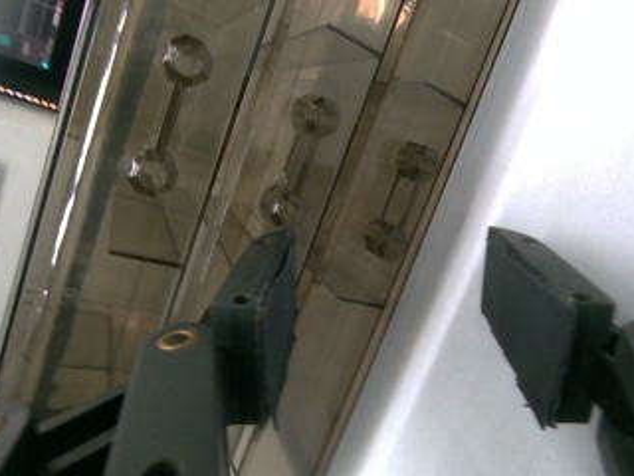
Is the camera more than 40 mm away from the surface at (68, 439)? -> Yep
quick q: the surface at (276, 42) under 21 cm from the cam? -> Yep
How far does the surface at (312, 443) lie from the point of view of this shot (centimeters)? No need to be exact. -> ~16 cm
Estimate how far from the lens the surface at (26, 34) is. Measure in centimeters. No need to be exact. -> ~105 cm
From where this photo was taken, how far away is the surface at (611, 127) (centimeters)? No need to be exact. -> ~10 cm
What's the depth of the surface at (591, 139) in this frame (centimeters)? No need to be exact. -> ~10 cm
